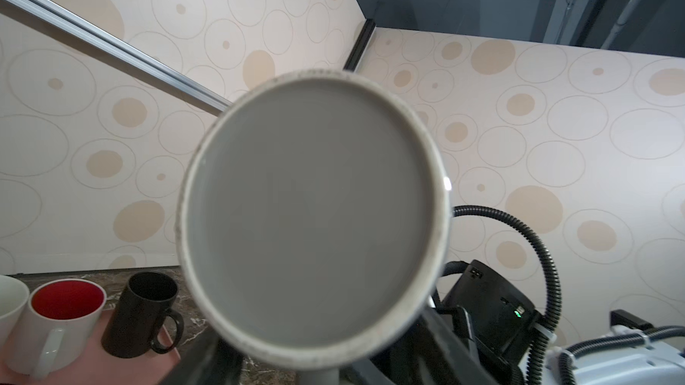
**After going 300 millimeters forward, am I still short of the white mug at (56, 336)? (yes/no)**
no

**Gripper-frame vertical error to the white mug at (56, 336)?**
down 244 millimeters

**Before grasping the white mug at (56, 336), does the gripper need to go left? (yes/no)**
yes

